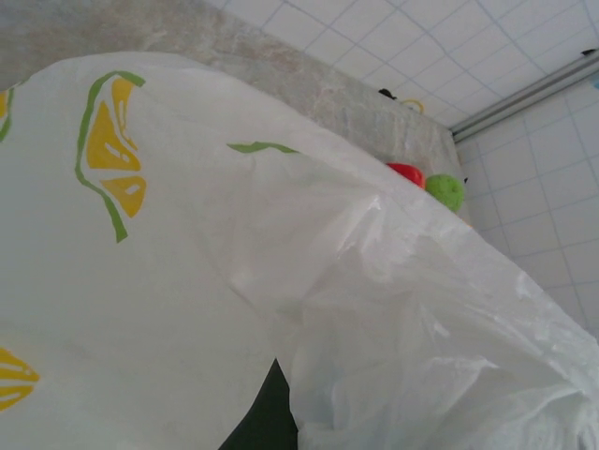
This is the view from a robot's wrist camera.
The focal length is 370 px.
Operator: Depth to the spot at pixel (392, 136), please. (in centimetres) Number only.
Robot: 62.4
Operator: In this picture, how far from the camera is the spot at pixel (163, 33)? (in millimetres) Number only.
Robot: 387
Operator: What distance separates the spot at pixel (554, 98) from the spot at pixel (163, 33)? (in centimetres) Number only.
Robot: 71.3
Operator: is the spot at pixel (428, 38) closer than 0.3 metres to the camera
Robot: No.
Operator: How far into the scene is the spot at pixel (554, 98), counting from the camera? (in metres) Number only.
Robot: 0.700
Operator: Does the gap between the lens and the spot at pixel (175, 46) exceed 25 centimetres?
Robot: Yes.
